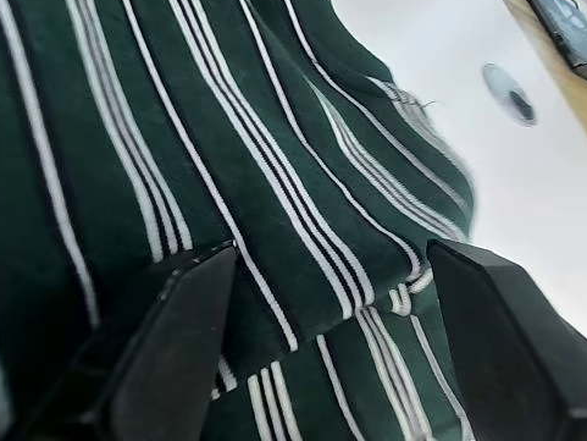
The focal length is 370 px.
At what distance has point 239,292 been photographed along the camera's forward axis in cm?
9.8

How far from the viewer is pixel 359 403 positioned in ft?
0.339

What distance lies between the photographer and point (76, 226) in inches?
3.58

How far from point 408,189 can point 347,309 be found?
0.210 ft

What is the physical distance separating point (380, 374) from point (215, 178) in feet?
0.254

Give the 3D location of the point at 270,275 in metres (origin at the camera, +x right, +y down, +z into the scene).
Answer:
(-0.006, 0.015, 0.103)

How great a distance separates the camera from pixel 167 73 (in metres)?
0.128

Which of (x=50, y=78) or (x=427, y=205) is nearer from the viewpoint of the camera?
(x=50, y=78)

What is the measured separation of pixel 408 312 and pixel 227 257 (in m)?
0.065

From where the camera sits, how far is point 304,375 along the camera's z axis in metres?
0.100

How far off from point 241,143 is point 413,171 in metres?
0.074

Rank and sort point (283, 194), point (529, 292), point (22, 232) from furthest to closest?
point (283, 194) → point (22, 232) → point (529, 292)

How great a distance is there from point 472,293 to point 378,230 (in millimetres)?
52

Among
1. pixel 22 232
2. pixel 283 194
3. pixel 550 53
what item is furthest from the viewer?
pixel 550 53

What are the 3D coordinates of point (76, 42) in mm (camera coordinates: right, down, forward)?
(-62, -51, 115)

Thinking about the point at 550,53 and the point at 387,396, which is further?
the point at 550,53

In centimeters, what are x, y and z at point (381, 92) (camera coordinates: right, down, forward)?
(4.2, -6.1, 17.9)

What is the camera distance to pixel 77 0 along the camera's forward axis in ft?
0.402

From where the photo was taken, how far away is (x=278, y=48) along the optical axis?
16.1 cm

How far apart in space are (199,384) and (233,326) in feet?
0.071

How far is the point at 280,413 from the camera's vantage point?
0.094 meters

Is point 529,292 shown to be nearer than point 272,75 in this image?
Yes

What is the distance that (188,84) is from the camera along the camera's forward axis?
0.129 meters
